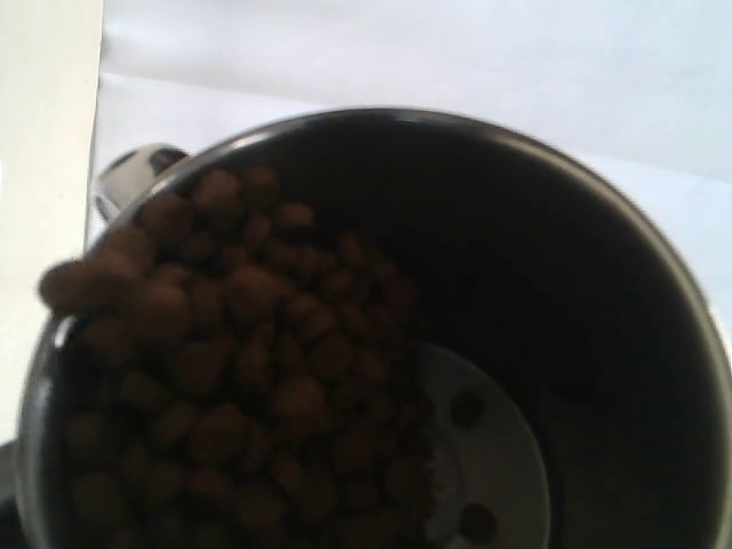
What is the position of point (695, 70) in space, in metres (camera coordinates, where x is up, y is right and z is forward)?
(0.167, 0.302, 0.519)

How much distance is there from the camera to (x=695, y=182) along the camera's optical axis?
530 millimetres

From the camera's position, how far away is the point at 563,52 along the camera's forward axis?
528 millimetres

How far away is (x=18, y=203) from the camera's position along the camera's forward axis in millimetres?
485

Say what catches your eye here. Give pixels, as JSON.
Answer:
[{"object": "kibble", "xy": [228, 367]}]

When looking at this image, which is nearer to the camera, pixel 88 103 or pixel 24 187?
pixel 24 187

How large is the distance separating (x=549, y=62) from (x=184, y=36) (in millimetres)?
348

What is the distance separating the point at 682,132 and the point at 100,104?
0.55 metres

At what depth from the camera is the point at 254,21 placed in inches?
21.52

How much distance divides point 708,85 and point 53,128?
0.60 metres

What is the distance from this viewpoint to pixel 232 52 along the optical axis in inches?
21.62

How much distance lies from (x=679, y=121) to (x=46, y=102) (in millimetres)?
575

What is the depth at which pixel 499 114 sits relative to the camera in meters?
0.55

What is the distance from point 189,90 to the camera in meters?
0.55

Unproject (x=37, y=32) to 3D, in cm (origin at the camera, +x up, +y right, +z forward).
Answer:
(18.9, -28.0, 48.7)

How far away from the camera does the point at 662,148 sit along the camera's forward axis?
52.8cm
